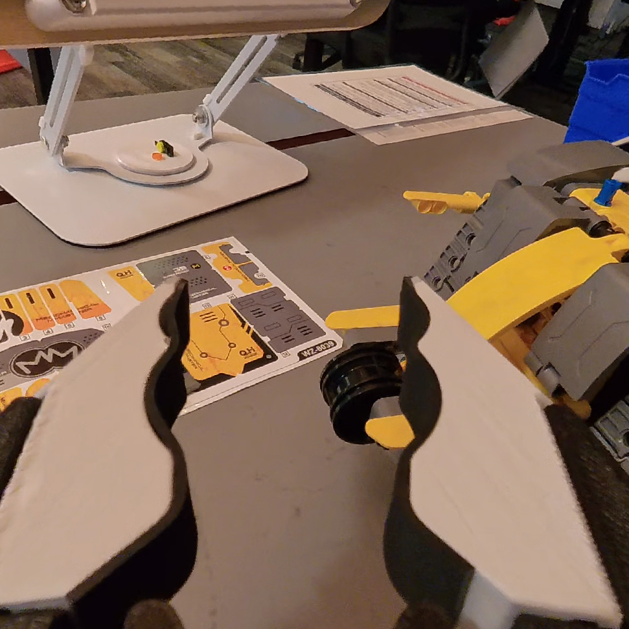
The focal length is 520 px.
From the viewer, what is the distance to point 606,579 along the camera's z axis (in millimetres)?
64

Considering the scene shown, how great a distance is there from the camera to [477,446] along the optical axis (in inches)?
3.28

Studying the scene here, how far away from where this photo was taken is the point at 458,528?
0.070 m

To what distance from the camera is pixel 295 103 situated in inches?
24.20

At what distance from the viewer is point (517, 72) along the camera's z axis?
301.5 cm

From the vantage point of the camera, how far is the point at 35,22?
9.66 inches

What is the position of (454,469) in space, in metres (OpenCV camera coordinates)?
(0.021, 0.024, 0.079)

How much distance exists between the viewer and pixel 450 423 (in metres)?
0.087

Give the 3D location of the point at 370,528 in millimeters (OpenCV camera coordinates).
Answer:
(23, 89, 211)

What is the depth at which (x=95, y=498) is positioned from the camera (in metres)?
0.072

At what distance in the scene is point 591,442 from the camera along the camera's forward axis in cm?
8.5
